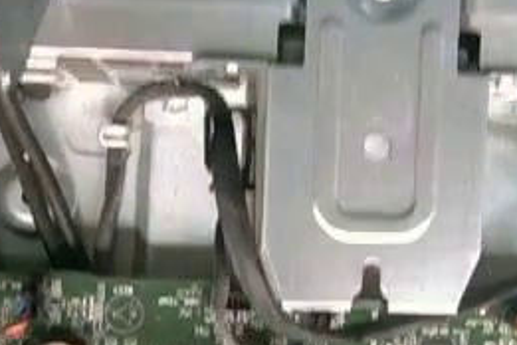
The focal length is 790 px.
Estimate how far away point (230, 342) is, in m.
0.26
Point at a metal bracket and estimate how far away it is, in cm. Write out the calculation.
Position in the image: (375, 129)
Endpoints: (264, 113), (483, 120)
Size in the image = sqrt((483 - 264)^2 + (120 - 113)^2) = 219 px
Real size ≈ 4.9 cm
Depth = focal length * real size / size in the image = 790 * 4.9 / 219 = 17.7 cm
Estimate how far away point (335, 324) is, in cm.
25.8
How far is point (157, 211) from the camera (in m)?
0.27
